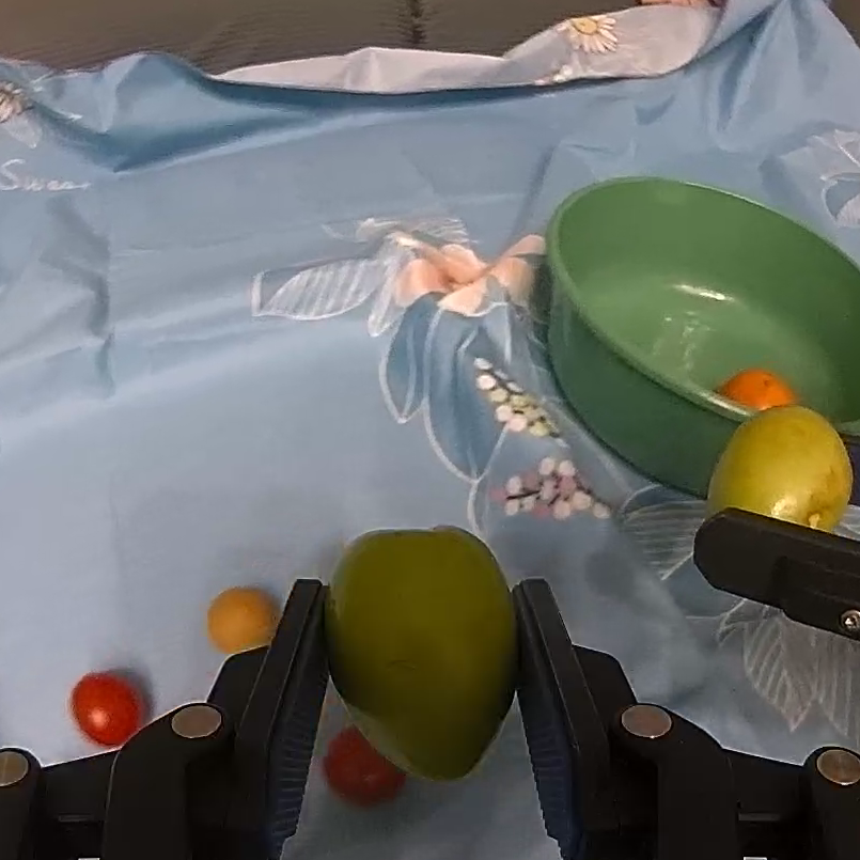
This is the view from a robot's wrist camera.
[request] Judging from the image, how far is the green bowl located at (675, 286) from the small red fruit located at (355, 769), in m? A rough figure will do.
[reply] 0.34
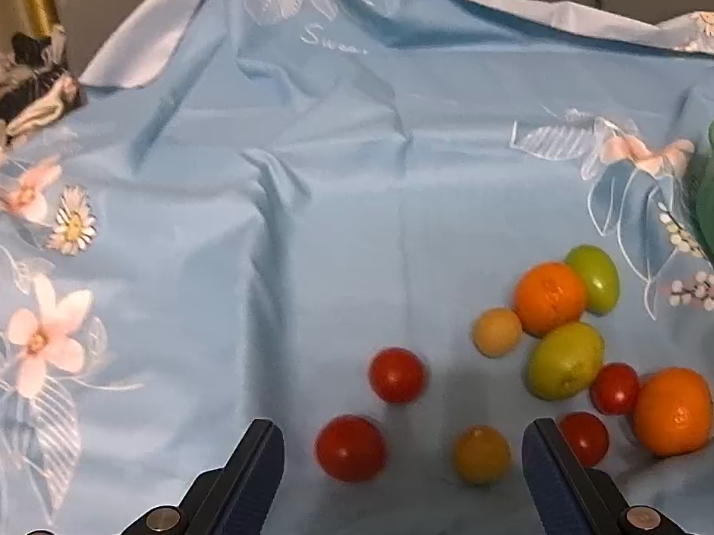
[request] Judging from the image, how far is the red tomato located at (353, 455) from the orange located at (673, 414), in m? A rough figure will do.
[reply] 0.15
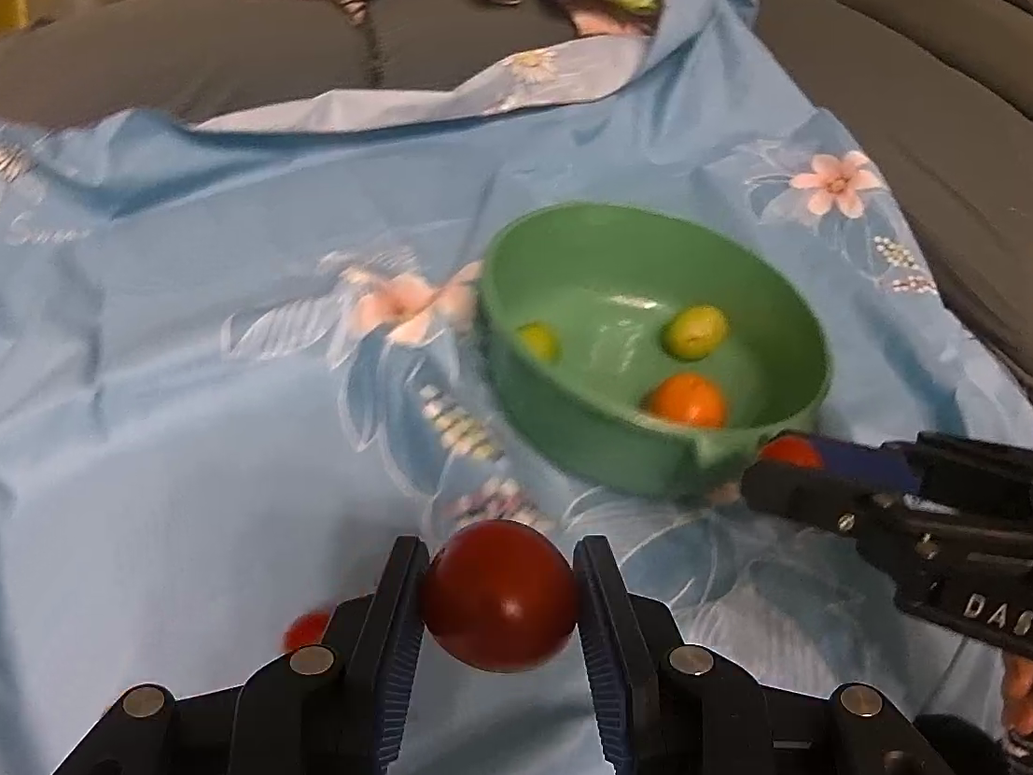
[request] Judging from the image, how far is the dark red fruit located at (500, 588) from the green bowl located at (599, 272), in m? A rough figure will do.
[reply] 0.32
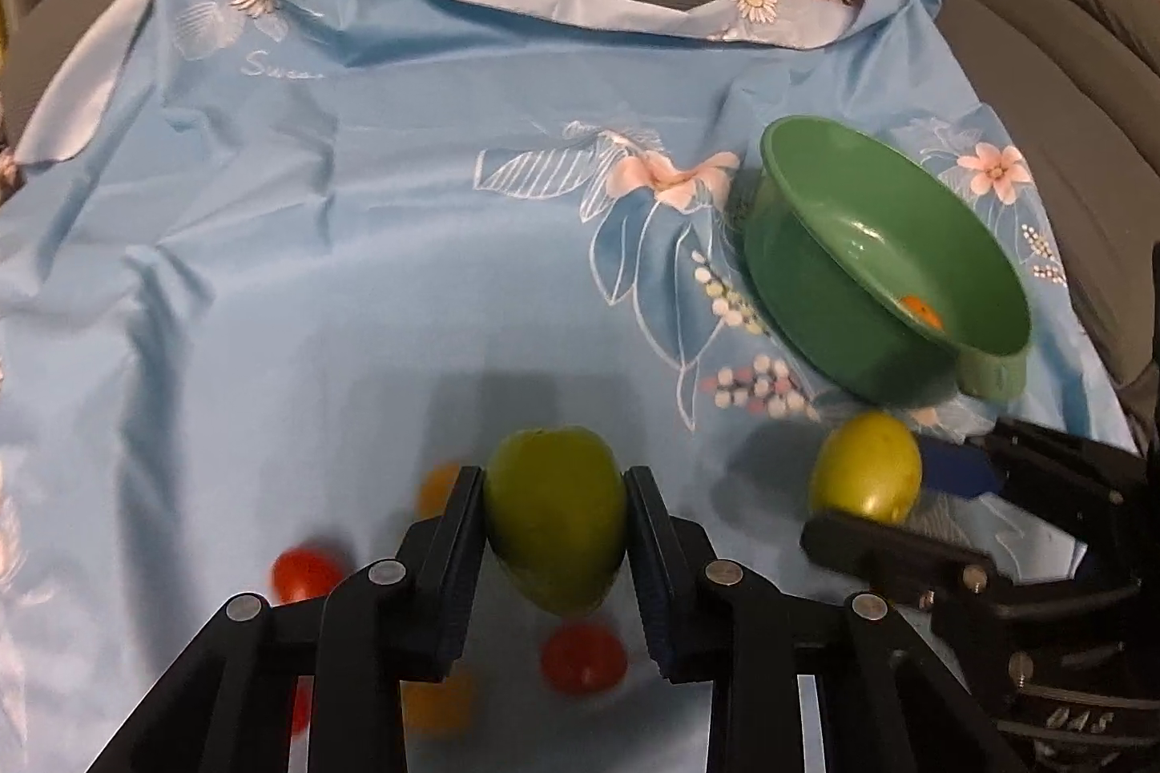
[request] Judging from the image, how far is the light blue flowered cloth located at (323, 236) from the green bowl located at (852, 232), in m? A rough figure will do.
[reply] 0.36
